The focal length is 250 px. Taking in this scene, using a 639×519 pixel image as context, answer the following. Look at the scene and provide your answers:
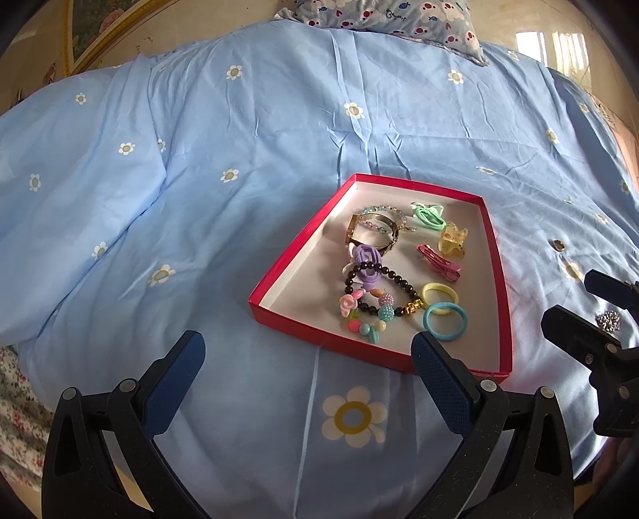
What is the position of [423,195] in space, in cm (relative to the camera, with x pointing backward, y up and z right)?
(-34.1, 10.4, 17.9)

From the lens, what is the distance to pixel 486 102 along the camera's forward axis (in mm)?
412

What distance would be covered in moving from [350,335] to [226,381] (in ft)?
0.364

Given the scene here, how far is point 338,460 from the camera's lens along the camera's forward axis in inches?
4.85

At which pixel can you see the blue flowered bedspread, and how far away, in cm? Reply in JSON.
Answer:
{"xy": [239, 159], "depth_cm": 54.9}

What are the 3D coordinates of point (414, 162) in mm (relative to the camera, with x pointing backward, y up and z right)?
(-455, 211, 224)

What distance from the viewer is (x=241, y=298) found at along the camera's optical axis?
0.247 metres

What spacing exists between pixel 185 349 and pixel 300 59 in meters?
0.630

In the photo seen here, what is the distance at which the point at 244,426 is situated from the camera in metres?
0.154

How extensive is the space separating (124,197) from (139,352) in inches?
17.43

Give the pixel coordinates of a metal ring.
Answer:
(558,244)

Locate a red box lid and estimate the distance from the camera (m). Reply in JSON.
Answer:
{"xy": [380, 351], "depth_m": 0.151}

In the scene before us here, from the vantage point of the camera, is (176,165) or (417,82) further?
(176,165)

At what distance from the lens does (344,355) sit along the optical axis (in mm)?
180

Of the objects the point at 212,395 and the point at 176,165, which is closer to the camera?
the point at 212,395

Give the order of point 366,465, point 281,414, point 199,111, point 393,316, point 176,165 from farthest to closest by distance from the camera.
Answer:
point 176,165
point 199,111
point 393,316
point 281,414
point 366,465

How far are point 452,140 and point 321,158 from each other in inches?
12.59

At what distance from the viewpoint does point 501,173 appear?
392 millimetres

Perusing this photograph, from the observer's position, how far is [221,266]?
12.29 inches

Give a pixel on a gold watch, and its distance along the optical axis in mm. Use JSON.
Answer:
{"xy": [369, 231], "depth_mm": 298}

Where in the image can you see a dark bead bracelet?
(375,288)

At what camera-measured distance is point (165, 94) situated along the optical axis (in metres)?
0.526
